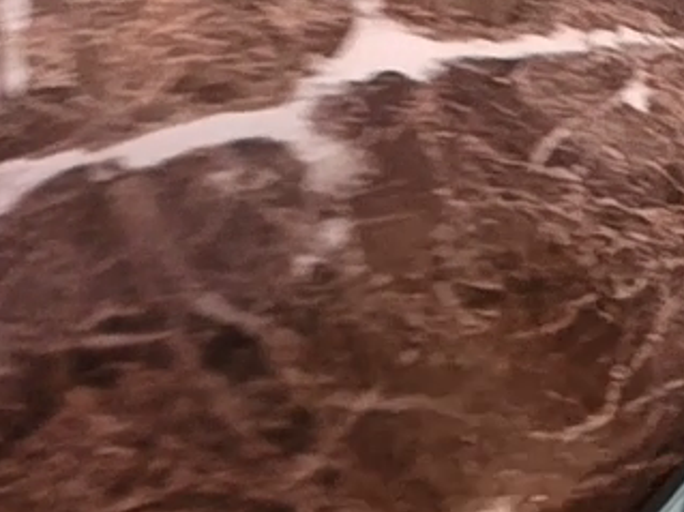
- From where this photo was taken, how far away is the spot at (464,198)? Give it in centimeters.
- 12.8 cm.
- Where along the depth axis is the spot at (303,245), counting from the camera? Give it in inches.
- 4.6 in.
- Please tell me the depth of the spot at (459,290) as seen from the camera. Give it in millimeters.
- 123 mm.
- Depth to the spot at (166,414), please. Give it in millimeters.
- 103 mm.
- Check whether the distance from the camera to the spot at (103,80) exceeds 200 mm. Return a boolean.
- False
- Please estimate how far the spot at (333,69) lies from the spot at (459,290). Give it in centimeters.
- 4.4 cm.
